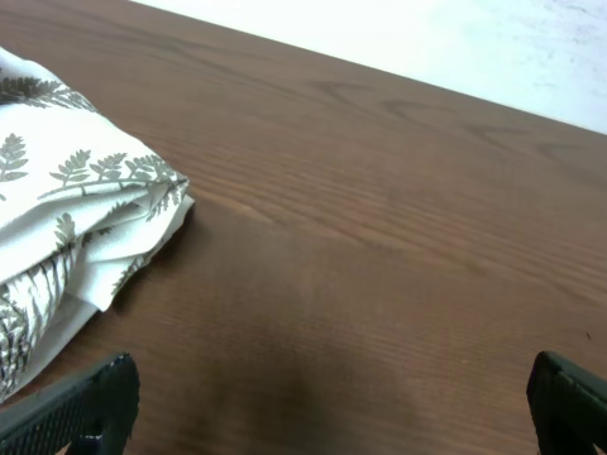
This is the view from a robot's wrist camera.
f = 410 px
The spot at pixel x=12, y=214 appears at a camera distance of 15.4 cm.
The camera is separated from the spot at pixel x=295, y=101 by 46.5 cm.
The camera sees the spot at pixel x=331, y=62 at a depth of 56.1 cm.
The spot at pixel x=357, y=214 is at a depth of 35.0 cm.
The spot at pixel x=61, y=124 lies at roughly 19.4 cm from the camera.
